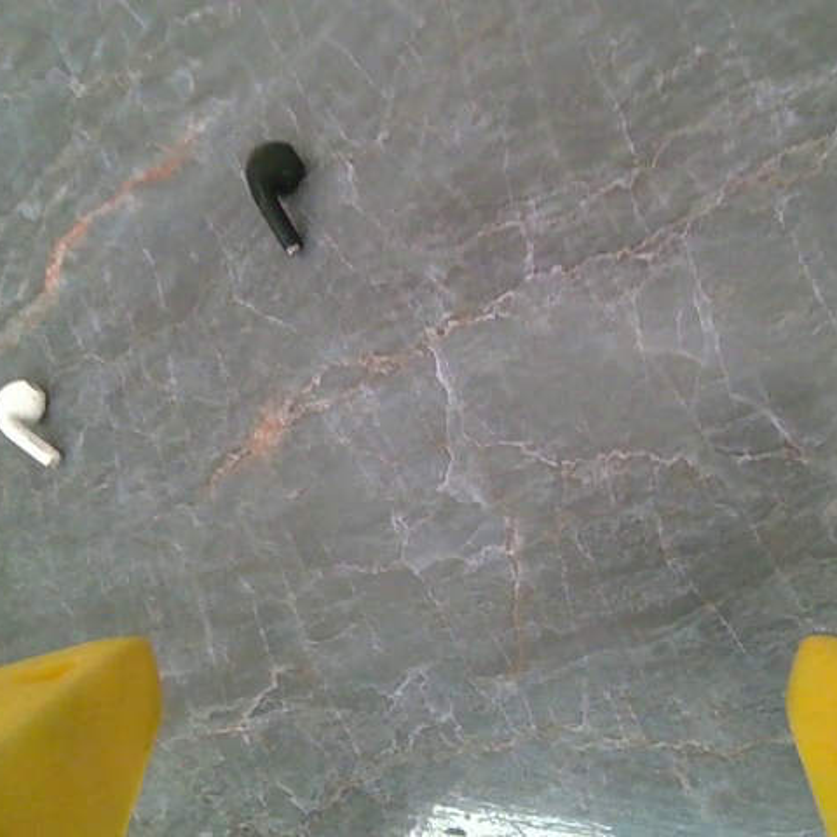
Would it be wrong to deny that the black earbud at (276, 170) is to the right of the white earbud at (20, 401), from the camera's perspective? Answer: Yes
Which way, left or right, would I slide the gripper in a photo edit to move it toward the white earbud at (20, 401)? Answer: Left
